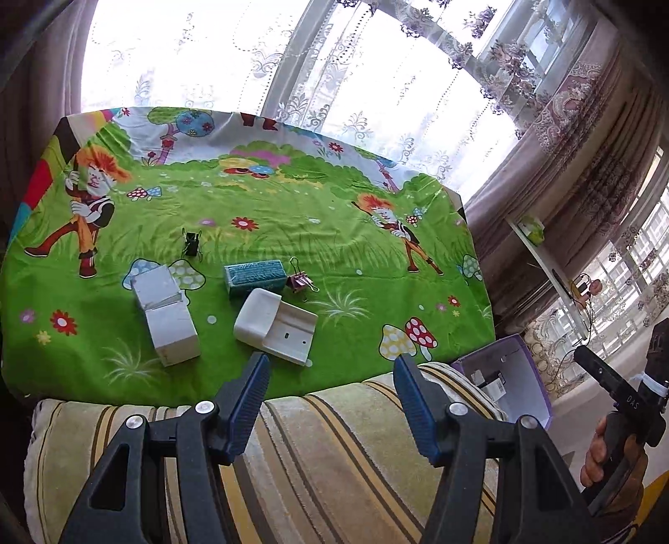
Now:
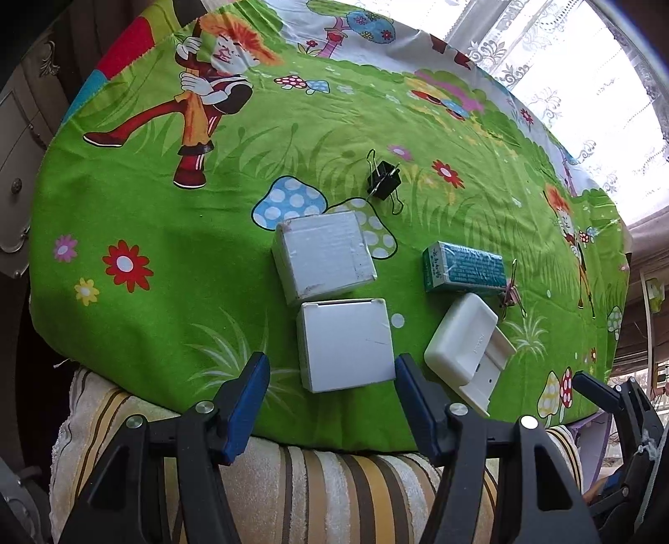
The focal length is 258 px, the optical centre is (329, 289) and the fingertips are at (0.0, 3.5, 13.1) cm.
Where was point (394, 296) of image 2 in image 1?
[206, 307]
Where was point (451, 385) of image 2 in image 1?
[258, 347]
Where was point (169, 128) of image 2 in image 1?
[70, 242]
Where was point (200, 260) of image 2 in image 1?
[100, 313]
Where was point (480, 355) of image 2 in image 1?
[270, 321]
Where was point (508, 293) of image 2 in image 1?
[293, 281]
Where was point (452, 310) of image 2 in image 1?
[244, 302]
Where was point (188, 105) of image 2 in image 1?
[78, 225]
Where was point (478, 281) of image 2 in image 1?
[257, 279]
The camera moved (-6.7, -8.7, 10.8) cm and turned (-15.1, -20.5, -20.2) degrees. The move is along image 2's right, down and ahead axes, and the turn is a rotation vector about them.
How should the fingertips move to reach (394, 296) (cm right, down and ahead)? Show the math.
Same point in image 1: (206, 307)
Lens distortion: small
With the camera's turn undone = (206, 307) rotated by (15.1, 20.5, 20.2) degrees = (316, 215)
Shift in y = 215 − 296 = -81 px
Pixels from centre = 215 − 289 = -74 px
Depth = (focal length × move down − pixels from centre × move ahead) ÷ shift = (258 × (-8.7) − (-74) × 10.8) ÷ (-81) = (-2244.6 − (-799.2)) ÷ (-81) = -1445.4 ÷ (-81) = 17.8 cm
Right of the camera = (x − centre x) × depth ÷ focal length = (394 − 329) × 17.8 ÷ 258 = 4.5 cm
Down from the camera = (y − centre y) × depth ÷ focal length = (296 − 289) × 17.8 ÷ 258 = 0.5 cm
Offset = (right, down, depth) − fingertips = (4.5, 0.5, 17.8) − (0.0, 3.5, 13.1) = (4.5, -3.0, 4.7) cm
Between the fingers? no
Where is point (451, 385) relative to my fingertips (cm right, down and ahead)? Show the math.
Same point in image 1: (258, 347)
Lens distortion: too large to triangulate
Depth ≈ 15.4 cm
Right of the camera ≈ 8.3 cm
Down from the camera ≈ 6.6 cm
Offset = (right, down, depth) − fingertips = (8.3, 6.6, 15.4) − (0.0, 3.5, 13.1) = (8.3, 3.1, 2.3) cm
Between the fingers? no
